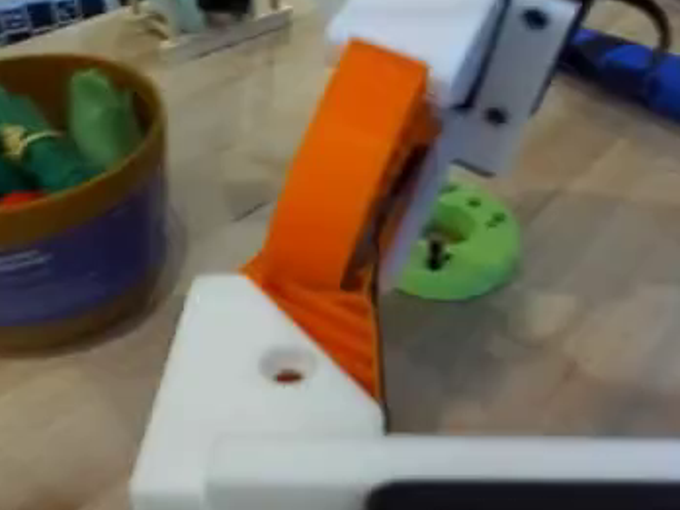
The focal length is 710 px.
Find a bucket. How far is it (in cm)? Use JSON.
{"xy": [32, 272], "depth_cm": 31.0}
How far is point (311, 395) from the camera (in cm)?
10.6
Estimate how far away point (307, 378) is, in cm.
11.2
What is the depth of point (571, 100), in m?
0.569
